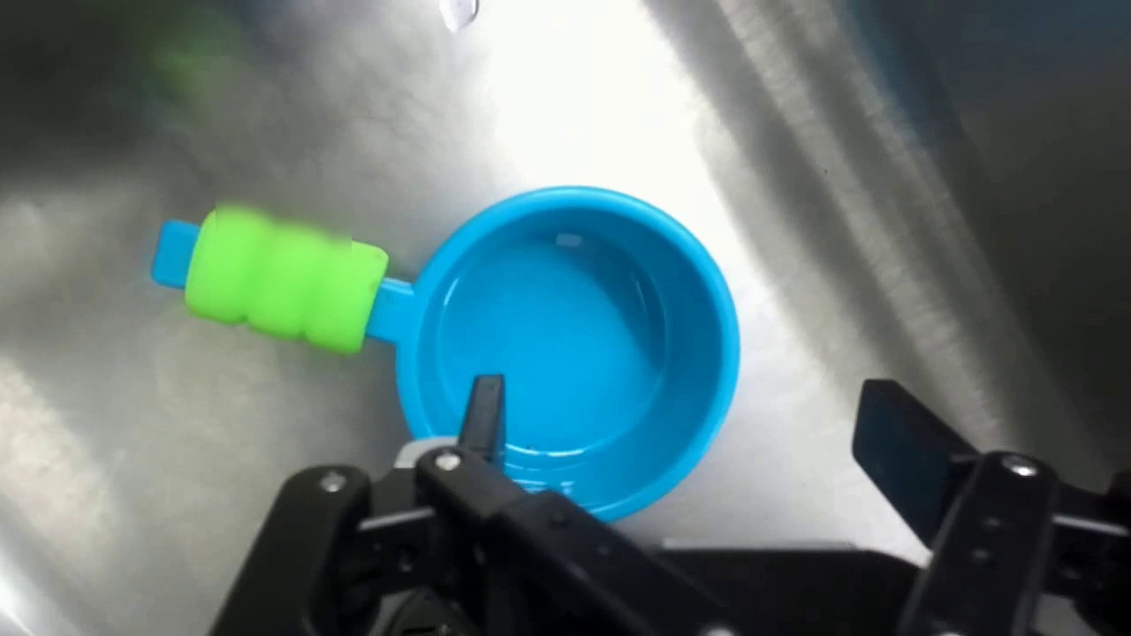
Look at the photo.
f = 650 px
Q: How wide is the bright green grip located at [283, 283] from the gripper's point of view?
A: Looks like 3.5 cm.
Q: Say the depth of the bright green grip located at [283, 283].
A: 18.9 cm or so.
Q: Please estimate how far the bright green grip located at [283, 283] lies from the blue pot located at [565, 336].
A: Around 10.2 cm.
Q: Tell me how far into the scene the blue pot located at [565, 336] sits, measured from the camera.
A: The depth is 24.7 cm.
